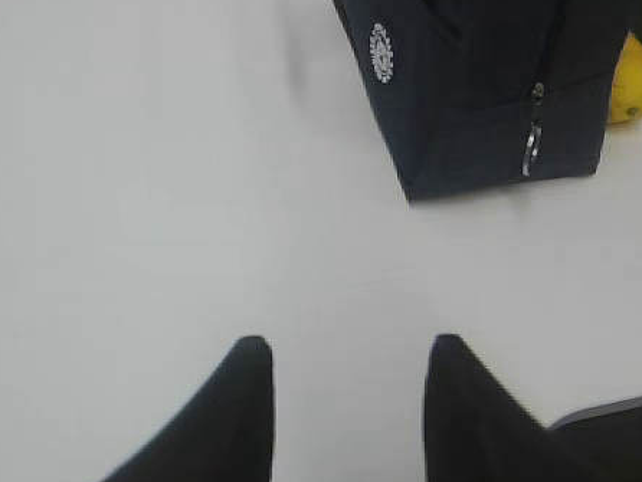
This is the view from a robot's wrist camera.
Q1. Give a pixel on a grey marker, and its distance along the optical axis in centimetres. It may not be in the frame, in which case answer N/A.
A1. N/A

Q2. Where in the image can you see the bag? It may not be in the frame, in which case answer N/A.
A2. (494, 22)

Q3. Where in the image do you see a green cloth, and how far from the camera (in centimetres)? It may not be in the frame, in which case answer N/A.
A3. N/A

